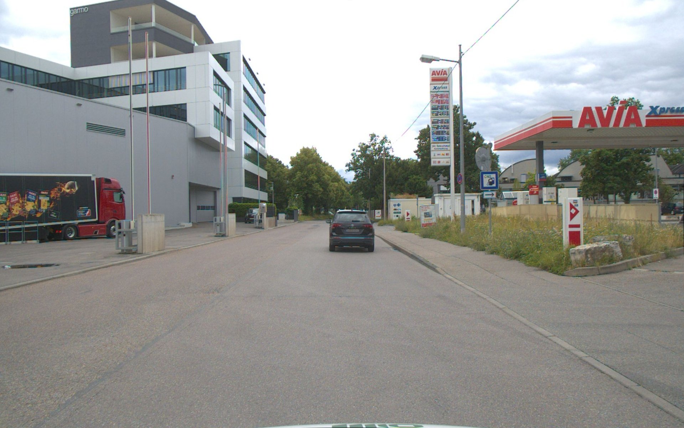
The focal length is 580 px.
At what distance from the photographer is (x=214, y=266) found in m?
15.9

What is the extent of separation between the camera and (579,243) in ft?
42.6

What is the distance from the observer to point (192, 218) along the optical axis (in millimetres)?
63636

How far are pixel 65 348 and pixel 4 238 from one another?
28865mm

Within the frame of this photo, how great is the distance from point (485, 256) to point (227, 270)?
7.27m

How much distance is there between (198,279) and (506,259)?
800 cm

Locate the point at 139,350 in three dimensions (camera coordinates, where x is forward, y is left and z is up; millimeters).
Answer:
(6401, 2320, -1481)

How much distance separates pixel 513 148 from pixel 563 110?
397 inches

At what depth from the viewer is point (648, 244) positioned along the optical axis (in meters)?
14.3

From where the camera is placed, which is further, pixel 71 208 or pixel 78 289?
pixel 71 208

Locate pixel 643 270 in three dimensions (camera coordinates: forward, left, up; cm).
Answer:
(1223, -630, -121)

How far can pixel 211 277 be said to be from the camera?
43.8 feet

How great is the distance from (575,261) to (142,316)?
8865 millimetres

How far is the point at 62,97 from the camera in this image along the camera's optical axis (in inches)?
1581

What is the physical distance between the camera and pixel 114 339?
23.0ft

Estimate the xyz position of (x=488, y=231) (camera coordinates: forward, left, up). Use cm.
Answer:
(2084, -512, -72)

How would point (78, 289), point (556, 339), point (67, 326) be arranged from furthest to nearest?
point (78, 289) → point (67, 326) → point (556, 339)

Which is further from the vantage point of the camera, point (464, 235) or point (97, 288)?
point (464, 235)

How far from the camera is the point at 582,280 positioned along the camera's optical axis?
11.5 metres

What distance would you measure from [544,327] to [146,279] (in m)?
9.07

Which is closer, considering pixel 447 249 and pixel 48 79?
pixel 447 249

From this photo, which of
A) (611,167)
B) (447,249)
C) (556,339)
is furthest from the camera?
(611,167)

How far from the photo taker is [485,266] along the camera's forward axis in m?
14.6
